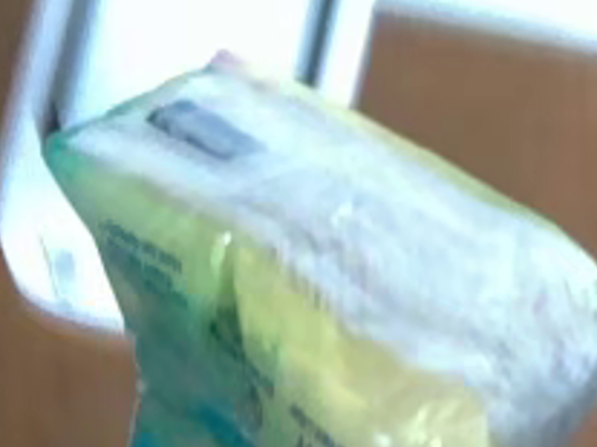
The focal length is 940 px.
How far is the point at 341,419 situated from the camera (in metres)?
0.068

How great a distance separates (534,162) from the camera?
337mm

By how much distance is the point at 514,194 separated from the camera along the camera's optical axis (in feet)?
1.089

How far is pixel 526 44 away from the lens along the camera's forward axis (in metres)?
0.355

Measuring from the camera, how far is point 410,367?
0.067m

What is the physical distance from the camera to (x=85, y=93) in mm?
263

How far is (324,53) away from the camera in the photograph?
26.0cm

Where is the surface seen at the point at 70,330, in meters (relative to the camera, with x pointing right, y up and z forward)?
(-0.073, -0.034, 0.312)

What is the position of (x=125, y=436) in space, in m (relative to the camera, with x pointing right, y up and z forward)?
(-0.053, -0.066, 0.300)

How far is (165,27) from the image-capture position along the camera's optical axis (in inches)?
10.33

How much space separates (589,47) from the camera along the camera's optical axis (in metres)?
0.353
